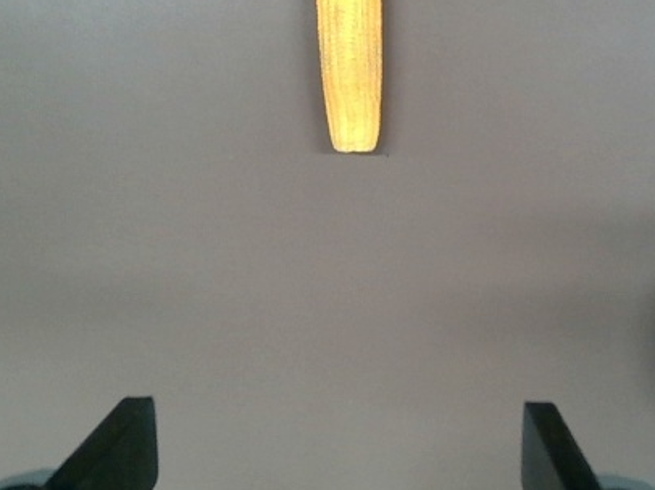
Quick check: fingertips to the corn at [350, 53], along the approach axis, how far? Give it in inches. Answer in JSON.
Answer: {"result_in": 13.3}
